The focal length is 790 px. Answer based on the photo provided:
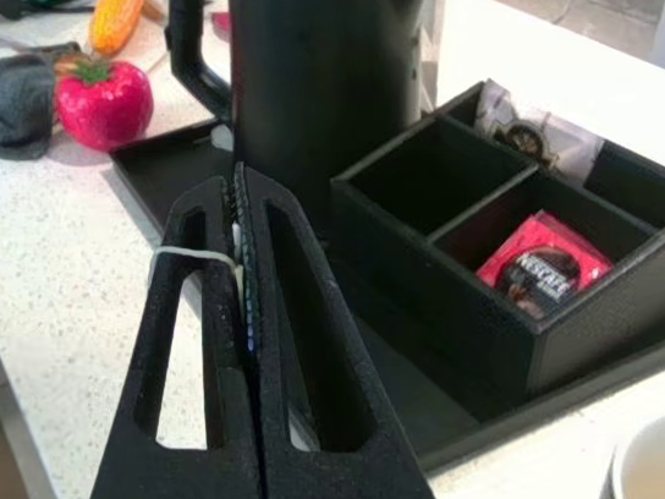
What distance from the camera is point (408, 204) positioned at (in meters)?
0.537

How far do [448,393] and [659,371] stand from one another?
11.2cm

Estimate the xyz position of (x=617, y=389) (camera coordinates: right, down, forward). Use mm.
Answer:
(144, 72, 445)

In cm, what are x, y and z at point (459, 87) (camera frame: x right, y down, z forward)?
(10.7, -14.3, 72.2)

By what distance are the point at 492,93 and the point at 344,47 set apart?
0.102 metres

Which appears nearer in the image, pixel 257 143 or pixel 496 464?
pixel 496 464

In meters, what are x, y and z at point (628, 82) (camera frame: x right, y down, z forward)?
(0.246, -0.142, 0.723)

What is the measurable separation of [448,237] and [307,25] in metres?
0.148

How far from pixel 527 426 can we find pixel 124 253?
0.967ft

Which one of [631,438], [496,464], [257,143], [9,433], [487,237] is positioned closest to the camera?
[631,438]

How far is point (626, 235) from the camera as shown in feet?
1.406

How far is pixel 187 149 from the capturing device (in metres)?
0.651

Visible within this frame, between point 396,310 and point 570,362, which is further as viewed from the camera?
point 396,310

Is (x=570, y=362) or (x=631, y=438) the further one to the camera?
(x=570, y=362)

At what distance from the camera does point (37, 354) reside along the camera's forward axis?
0.486 m

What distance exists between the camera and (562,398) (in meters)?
0.424

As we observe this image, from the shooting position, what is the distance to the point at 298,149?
51.8cm

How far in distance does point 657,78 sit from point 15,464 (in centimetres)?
116.6

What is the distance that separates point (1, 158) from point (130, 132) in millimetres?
128

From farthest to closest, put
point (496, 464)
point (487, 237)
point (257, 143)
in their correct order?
point (257, 143) > point (487, 237) > point (496, 464)

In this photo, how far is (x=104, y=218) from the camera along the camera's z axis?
59.7 cm

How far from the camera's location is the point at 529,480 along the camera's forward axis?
15.86 inches

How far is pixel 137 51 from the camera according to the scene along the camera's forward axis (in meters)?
0.827
